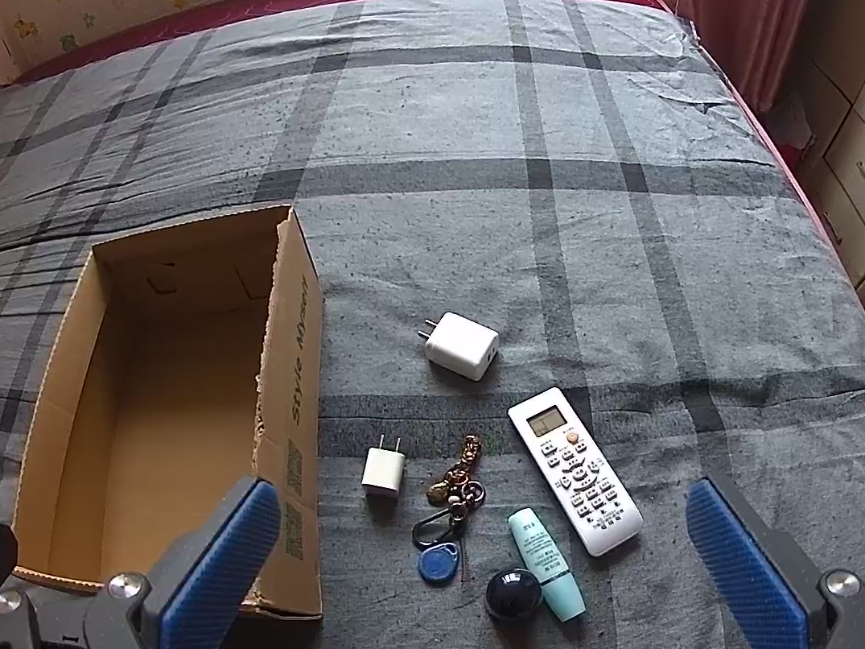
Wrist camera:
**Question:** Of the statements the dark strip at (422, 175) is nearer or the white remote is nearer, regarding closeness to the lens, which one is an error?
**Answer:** the dark strip is nearer

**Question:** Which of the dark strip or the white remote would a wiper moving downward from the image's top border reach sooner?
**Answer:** the dark strip

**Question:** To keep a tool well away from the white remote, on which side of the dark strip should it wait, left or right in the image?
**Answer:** left

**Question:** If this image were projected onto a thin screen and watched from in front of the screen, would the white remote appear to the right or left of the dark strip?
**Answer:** right

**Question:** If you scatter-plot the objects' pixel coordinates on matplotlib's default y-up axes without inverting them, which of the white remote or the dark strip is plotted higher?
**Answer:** the white remote

